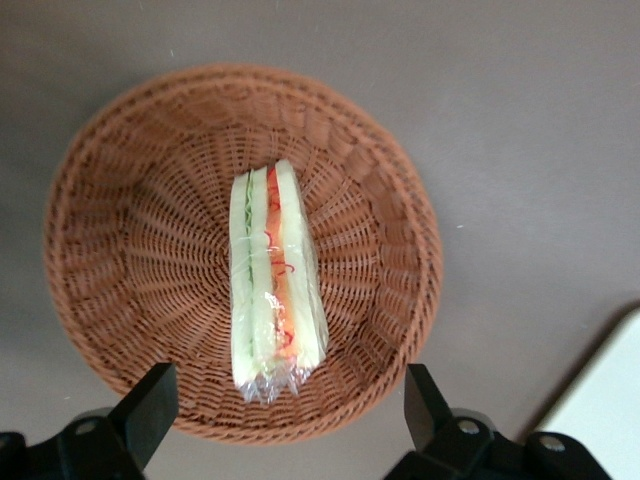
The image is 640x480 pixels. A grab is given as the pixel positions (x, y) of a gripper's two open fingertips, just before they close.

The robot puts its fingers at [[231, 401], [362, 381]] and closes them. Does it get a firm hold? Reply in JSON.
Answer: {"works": false, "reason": "slips"}

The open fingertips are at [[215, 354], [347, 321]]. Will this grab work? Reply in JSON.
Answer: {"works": true}

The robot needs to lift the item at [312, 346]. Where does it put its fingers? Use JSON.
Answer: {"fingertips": [[203, 313], [339, 280]]}

